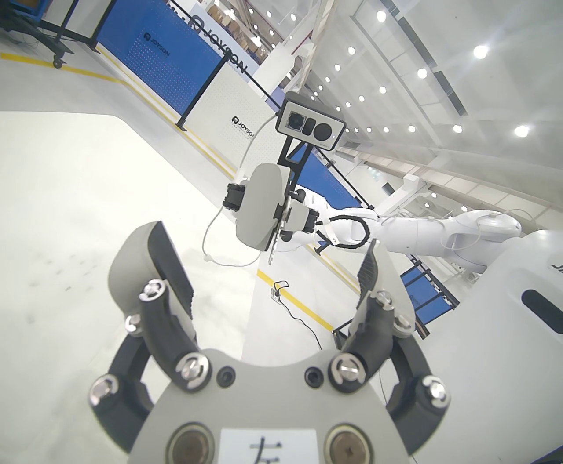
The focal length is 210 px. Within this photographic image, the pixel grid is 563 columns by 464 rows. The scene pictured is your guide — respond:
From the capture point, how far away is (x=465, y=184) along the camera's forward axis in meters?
4.71

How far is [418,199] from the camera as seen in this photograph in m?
5.84

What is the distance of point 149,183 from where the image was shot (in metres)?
0.50

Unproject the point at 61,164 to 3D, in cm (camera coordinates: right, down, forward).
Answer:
(-36.7, -12.0, 33.9)

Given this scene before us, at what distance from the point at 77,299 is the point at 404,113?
7317 mm

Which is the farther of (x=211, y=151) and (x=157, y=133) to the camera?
(x=211, y=151)

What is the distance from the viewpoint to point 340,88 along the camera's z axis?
662.1cm

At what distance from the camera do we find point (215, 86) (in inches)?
108.35

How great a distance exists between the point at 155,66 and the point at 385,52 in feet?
16.08

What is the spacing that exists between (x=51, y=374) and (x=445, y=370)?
0.52 m

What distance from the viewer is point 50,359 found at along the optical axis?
0.19 meters

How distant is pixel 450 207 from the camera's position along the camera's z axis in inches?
212.28

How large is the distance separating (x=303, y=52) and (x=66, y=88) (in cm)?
546.2

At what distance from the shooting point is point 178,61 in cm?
262.1

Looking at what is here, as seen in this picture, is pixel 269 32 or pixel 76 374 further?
pixel 269 32

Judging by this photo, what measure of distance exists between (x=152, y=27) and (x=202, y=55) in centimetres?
71.2

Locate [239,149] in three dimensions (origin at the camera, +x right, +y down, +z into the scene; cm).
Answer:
(-50.7, -126.1, 313.8)

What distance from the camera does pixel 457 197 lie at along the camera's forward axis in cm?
484.1

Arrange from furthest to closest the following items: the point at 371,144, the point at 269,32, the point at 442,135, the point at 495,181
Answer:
the point at 371,144 → the point at 269,32 → the point at 442,135 → the point at 495,181

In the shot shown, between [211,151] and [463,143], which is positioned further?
[463,143]

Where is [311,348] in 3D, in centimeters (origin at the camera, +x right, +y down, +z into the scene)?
(36.7, 111.2, 201.1)

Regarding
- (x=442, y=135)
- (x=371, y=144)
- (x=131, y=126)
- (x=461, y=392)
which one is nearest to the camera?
(x=461, y=392)

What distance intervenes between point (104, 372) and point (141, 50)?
3790mm
